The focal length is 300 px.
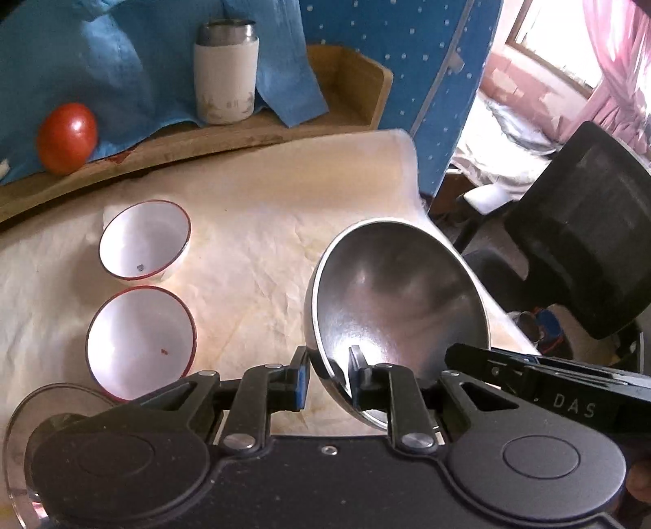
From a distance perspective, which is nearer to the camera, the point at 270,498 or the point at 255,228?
the point at 270,498

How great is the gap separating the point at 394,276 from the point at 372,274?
0.050ft

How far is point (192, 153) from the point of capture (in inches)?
10.40

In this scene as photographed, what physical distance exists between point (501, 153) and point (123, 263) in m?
1.645

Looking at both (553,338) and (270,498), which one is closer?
(270,498)

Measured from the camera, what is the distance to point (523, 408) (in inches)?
2.57

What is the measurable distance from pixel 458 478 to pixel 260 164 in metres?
0.319

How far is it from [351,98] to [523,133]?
73.82 inches

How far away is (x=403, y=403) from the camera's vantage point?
75 mm

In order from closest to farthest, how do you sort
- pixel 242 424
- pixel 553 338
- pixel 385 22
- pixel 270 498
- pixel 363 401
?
pixel 270 498 < pixel 242 424 < pixel 363 401 < pixel 385 22 < pixel 553 338

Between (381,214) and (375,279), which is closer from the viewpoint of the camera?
(375,279)

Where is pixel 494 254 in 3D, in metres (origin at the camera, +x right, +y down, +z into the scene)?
(0.473, -0.074, 0.778)

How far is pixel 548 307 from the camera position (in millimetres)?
778

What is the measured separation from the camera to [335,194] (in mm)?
330

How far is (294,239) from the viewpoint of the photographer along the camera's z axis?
0.301 meters

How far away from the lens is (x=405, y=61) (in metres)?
0.341

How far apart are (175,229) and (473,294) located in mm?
256

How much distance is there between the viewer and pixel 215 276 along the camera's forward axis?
0.262m

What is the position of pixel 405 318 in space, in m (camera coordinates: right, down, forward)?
(0.048, 0.024, 0.188)

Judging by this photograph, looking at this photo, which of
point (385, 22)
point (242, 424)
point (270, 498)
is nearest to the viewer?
point (270, 498)

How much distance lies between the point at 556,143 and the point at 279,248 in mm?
2325

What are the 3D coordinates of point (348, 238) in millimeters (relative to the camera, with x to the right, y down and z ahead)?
(11, -25, 175)

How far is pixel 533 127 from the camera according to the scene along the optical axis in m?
1.659
